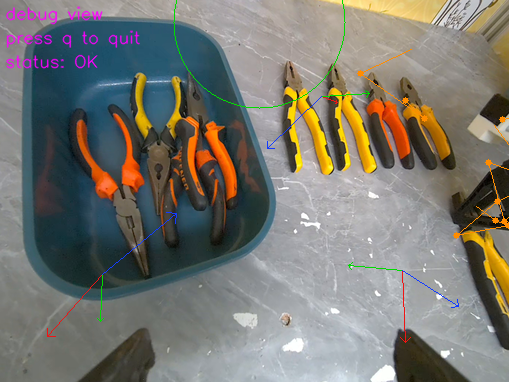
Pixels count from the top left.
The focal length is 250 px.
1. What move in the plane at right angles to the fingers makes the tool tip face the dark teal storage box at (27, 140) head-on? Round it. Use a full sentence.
The sideways and vertical offset from the gripper's axis to the dark teal storage box at (27, 140) is 17 centimetres to the left and 5 centimetres up.
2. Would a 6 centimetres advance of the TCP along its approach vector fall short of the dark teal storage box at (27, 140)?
yes
